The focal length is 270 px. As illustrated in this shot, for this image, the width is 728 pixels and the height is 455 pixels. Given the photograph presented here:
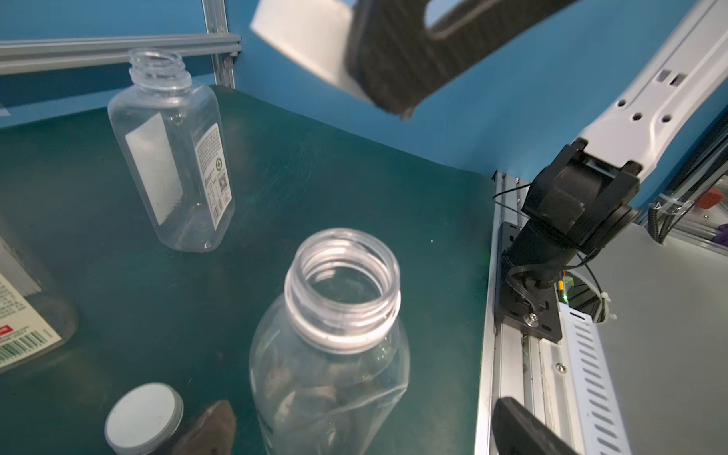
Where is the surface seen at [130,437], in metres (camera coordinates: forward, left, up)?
(0.155, 0.145, -0.121)

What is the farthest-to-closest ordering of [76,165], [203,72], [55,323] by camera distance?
[203,72], [76,165], [55,323]

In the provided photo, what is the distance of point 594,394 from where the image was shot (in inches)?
9.44

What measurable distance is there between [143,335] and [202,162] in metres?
0.14

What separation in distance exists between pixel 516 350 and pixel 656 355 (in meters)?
0.18

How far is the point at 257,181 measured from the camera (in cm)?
39.3

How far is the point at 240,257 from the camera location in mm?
284

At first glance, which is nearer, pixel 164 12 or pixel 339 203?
pixel 339 203

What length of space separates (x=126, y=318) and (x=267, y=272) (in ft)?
0.38

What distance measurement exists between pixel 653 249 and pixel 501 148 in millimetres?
302

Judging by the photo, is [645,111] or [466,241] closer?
[645,111]

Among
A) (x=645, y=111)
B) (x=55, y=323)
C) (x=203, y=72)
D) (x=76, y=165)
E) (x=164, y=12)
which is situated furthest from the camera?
(x=203, y=72)

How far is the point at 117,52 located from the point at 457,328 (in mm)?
659

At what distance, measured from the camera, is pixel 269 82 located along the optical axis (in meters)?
0.67

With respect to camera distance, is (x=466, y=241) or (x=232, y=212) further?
(x=466, y=241)

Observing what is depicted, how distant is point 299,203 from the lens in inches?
14.60

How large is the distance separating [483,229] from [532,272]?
111 millimetres

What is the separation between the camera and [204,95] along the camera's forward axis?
23.8cm

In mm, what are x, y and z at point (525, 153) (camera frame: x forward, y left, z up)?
(534, -314, 132)

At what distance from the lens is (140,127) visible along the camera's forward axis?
20.2cm

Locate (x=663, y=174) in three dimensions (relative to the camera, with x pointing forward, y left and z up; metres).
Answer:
(0.484, -0.530, 0.086)

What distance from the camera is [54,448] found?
15.0cm

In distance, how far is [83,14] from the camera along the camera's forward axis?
45.4cm
